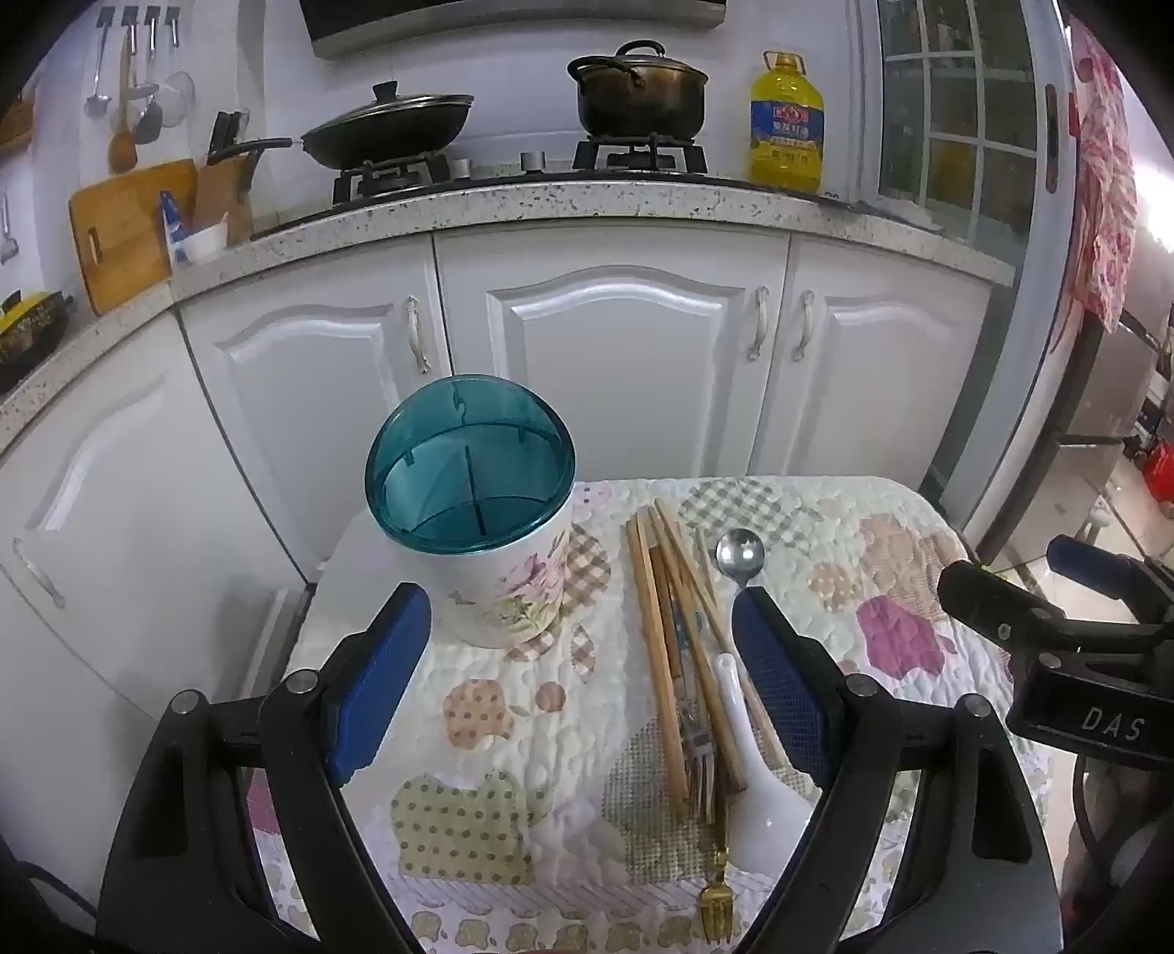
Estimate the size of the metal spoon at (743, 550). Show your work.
Physical size ≈ 4.1 cm
Endpoints: (722, 574), (758, 535)
Apparent size = √((758 - 722)² + (574 - 535)²) = 53 px
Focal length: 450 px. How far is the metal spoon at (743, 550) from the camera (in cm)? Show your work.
Distance = focal length · physical size / apparent size = 450 · 4.1 / 53 = 34.8 cm
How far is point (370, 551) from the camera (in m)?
0.36
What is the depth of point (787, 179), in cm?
75.1
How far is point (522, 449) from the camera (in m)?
0.29
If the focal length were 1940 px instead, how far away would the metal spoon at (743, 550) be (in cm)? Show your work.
Distance = focal length · physical size / apparent size = 1940 · 4.1 / 53 = 150.1 cm
